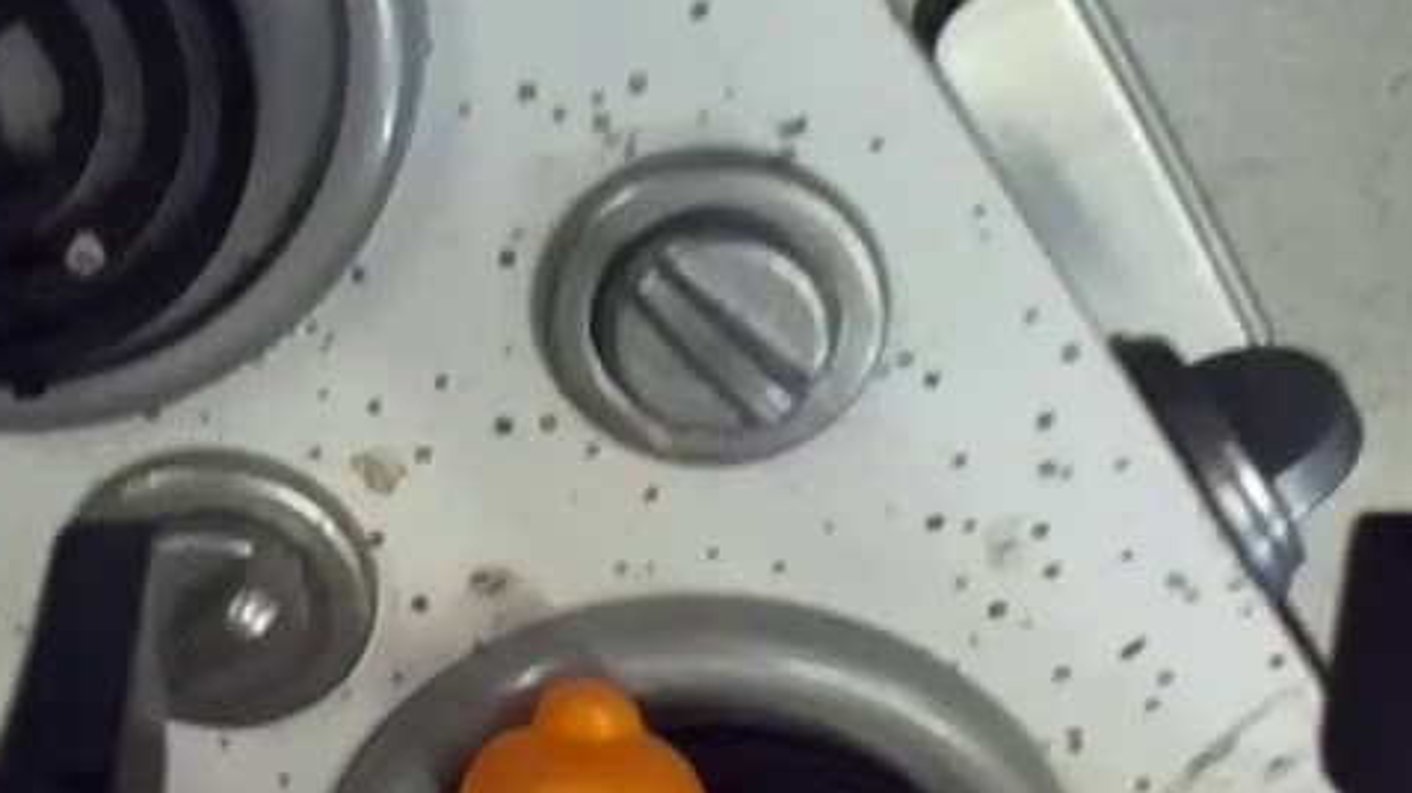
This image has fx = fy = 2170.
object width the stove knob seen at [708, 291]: 5.3 centimeters
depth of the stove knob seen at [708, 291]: 33.4 centimeters
